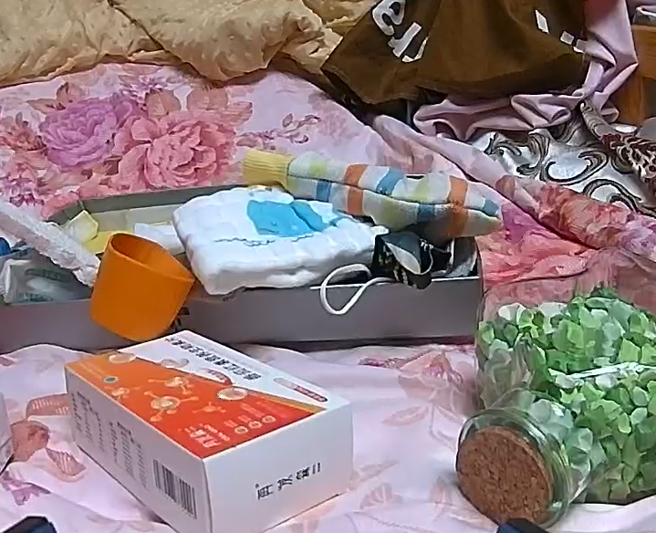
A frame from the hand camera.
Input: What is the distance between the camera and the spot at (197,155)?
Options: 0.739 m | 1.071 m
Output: 0.739 m
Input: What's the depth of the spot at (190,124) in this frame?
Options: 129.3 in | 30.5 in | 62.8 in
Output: 30.5 in
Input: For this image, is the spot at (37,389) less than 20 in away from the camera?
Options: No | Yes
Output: Yes
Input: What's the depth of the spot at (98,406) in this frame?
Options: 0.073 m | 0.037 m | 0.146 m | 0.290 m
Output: 0.290 m
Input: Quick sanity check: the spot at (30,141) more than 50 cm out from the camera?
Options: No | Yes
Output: Yes
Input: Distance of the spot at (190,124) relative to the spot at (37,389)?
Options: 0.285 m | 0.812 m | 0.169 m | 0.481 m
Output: 0.481 m
